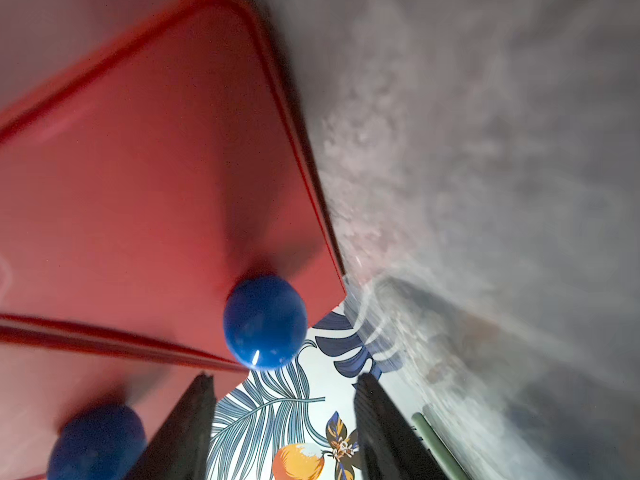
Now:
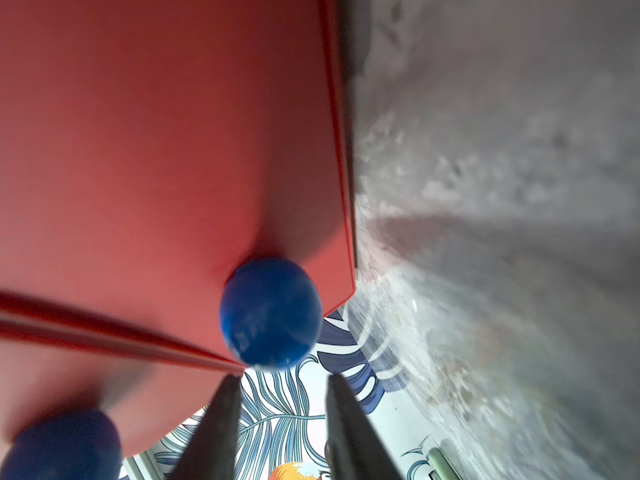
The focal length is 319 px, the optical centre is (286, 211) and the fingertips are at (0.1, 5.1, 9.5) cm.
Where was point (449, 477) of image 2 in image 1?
[428, 436]
